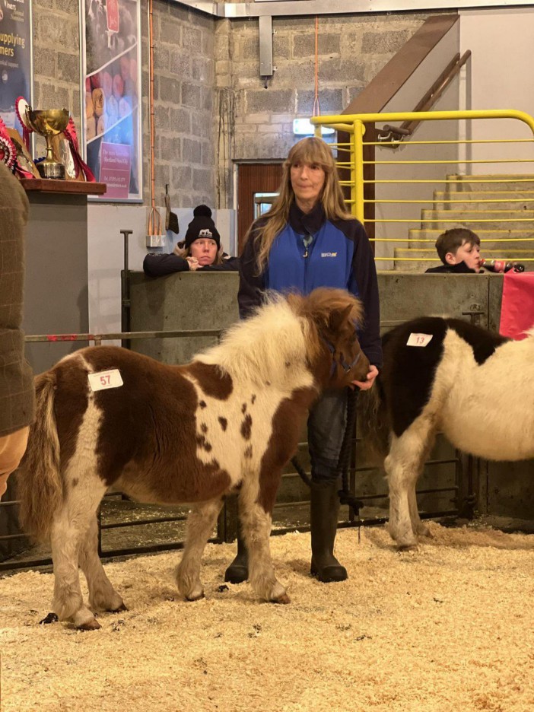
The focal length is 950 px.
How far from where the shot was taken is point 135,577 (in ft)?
14.3

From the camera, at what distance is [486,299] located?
5.59 metres

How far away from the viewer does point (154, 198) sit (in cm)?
952

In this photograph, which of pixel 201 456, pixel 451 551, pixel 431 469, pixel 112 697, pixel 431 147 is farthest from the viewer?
pixel 431 147

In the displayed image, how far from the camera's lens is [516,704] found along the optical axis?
3.02 meters

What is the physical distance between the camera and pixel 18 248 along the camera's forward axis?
205 centimetres

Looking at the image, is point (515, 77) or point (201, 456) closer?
point (201, 456)

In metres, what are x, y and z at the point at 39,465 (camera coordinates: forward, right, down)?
(3.47, -0.83, 0.40)

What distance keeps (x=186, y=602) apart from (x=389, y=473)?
4.77 feet

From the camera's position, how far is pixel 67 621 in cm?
372

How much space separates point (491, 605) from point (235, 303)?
289cm

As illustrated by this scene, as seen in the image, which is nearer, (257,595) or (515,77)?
(257,595)

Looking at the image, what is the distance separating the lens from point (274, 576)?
4.00 metres

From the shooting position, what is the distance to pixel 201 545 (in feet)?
13.3

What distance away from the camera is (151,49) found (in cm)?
934

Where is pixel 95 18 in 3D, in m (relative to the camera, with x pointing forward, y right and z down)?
(8.42, -1.51, -2.98)

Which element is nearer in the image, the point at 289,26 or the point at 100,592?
the point at 100,592

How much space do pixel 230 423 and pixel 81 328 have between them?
2229mm

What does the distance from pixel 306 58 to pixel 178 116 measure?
1.76 meters

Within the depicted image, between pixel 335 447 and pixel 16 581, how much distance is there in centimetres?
158

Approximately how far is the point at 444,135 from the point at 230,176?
2.53m

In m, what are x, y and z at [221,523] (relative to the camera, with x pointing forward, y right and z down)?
(5.07, -0.24, 0.89)

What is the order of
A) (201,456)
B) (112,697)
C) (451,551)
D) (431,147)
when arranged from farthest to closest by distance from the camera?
1. (431,147)
2. (451,551)
3. (201,456)
4. (112,697)
